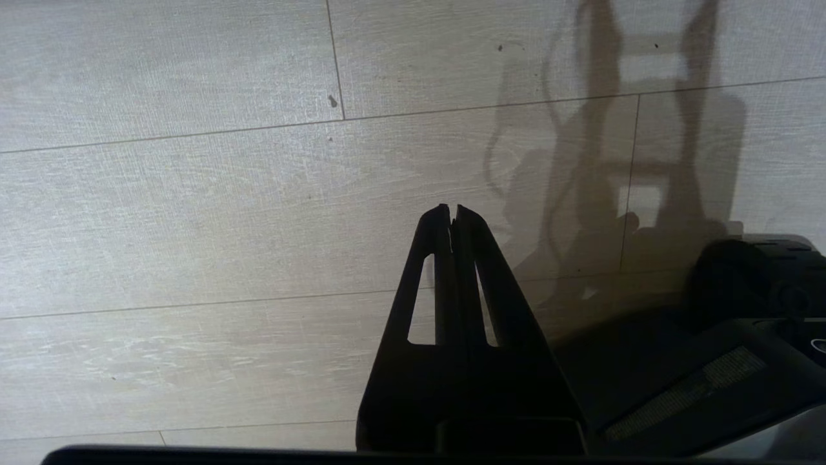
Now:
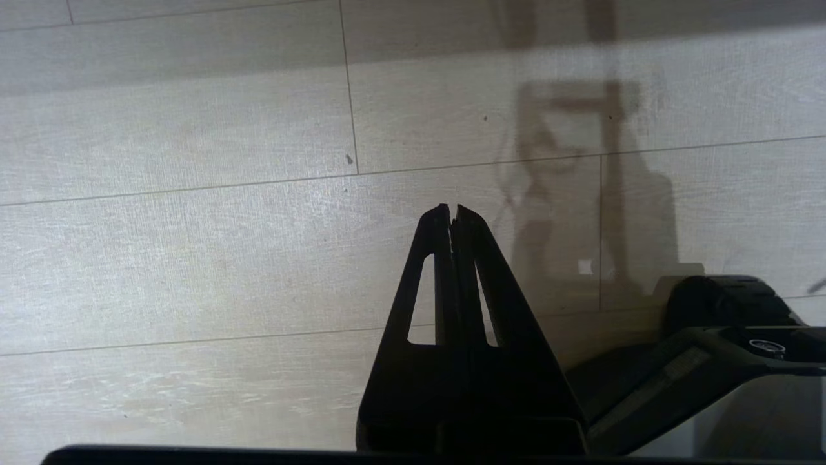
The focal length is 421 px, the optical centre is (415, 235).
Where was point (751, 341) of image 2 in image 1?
[812, 341]
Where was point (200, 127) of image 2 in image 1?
[146, 62]
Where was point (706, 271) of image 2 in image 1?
[745, 230]
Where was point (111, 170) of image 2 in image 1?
[47, 117]
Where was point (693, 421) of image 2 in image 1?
[738, 443]
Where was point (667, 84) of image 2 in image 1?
[736, 0]
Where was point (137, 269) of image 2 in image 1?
[98, 231]
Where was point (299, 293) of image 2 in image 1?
[284, 256]
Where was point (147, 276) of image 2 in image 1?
[111, 238]
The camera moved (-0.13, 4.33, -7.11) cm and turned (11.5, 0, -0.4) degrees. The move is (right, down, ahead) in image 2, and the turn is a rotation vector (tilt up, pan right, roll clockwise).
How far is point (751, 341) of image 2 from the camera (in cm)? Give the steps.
In image 1: (812, 341)
Lens distortion: small
With the camera's turn undone = (812, 341) rotated by (-11.5, 0, 0.4) degrees = (841, 440)
Parallax in y = 440 - 341 = 99 px
Pixels from centre = 440 - 235 = 205 px
Depth = (focal length * move down - pixels from centre * move ahead) / parallax = (421 * 4.33 - 205 * (-7.11)) / 99 = (1822.93 - (-1457.55)) / 99 = 3280.48 / 99 = 33.1 cm
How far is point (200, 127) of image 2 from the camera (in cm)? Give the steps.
In image 1: (146, 62)
Lens distortion: small
With the camera's turn undone = (146, 62) rotated by (-11.5, 0, 0.4) degrees = (163, 153)
Parallax in x = 163 - 200 = -37 px
Pixels from centre = 163 - 415 = -252 px
Depth = (focal length * move right - pixels from centre * move ahead) / parallax = (421 * (-0.13) - (-252) * (-7.11)) / (-37) = (-54.73 - 1791.72) / (-37) = -1846.45 / (-37) = 49.9 cm
